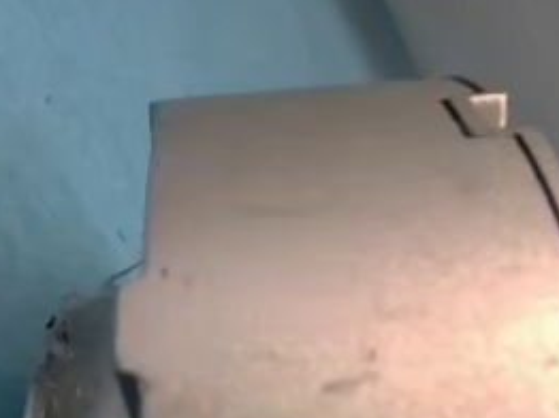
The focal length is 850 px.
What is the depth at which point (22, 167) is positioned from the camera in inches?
5.38

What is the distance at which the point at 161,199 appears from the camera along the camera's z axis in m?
0.07

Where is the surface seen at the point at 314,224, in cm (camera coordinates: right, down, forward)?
(0.3, 0.1, 6.9)

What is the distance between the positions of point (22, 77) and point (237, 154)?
0.09m

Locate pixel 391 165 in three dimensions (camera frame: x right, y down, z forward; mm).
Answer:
(9, -3, 73)

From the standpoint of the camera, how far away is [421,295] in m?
0.06

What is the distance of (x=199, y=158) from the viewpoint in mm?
76

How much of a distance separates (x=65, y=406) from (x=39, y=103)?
0.09m

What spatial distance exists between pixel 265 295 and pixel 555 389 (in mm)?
22

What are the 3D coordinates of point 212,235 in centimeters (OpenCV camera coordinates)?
(-0.5, 0.2, 6.9)

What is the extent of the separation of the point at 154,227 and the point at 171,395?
0.02 metres

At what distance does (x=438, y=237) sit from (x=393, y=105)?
0.060 ft

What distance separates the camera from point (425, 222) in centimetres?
6.8

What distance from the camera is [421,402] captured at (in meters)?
0.06

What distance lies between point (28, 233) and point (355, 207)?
0.07 metres

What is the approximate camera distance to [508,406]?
0.06 metres

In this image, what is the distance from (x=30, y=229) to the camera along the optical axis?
0.430ft

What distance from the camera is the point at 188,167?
0.08 meters
